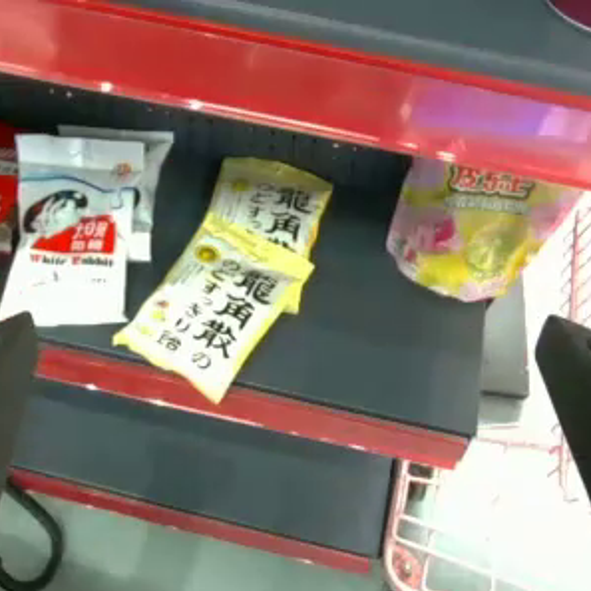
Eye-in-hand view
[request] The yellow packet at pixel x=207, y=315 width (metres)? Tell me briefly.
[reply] 0.120 metres, roughly.
